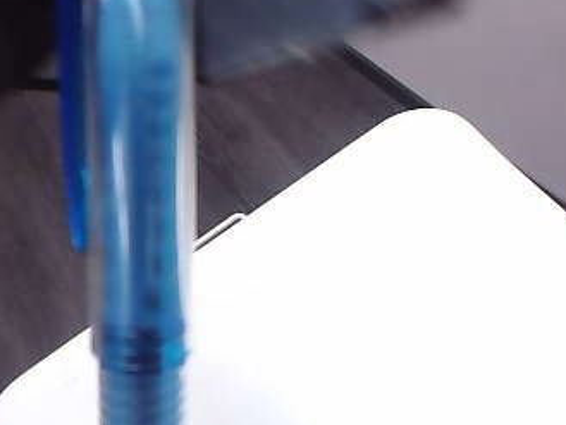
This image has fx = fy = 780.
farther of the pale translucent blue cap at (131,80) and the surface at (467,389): the surface at (467,389)
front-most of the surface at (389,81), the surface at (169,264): the surface at (169,264)
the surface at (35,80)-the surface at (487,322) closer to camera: the surface at (35,80)
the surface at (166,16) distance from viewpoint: 85 mm
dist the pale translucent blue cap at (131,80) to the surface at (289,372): 496 mm
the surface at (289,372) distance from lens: 564 mm
